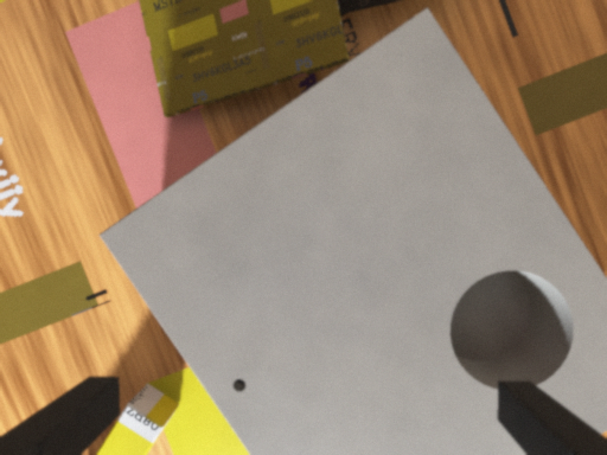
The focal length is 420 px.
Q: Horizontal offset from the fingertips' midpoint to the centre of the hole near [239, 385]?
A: 1 inch.
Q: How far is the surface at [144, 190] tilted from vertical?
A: 90°.
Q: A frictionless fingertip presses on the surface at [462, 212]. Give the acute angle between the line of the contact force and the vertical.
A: 0°.
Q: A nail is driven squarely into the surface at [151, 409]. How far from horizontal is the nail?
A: 0°.
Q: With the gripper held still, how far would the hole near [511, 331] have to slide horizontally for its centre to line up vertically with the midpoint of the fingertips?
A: 3 inches.
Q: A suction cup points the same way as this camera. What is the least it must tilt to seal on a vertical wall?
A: 87°.
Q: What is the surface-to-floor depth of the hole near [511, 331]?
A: 1 inch.
